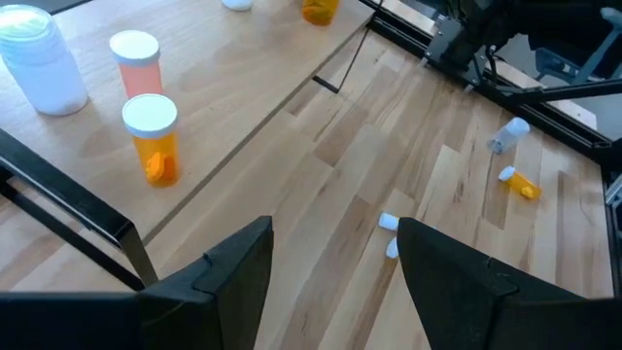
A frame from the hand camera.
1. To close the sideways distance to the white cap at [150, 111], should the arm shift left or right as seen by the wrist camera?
left
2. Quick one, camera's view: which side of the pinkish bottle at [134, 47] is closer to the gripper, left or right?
right
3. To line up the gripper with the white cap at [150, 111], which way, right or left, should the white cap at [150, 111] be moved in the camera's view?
right
